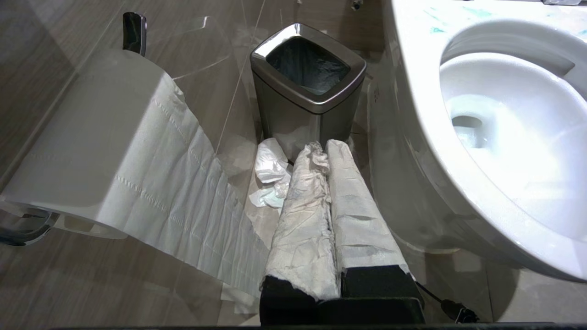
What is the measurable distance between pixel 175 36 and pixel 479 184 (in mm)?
410

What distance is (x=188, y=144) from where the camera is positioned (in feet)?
0.754

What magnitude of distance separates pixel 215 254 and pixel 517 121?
59.9 centimetres

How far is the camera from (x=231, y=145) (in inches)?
25.34

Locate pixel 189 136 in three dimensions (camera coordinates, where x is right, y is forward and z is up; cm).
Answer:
(-8.1, 23.0, 2.4)

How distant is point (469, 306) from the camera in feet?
2.224

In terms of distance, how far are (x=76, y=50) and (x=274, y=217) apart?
610 mm

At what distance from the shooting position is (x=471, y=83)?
58.7 centimetres

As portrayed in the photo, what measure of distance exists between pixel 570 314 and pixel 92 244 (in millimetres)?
910

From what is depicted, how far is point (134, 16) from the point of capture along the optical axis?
18.9 cm

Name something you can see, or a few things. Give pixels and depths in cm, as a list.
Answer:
- waste bin (307,91): 59.7 cm

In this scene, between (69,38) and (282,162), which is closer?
(69,38)

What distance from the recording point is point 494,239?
35.5cm

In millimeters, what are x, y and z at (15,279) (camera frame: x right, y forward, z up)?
(-188, 201, -76)

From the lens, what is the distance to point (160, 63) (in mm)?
343

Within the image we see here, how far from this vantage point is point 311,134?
675 mm

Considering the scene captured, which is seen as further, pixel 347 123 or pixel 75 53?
pixel 347 123

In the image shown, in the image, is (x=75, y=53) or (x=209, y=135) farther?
(x=209, y=135)
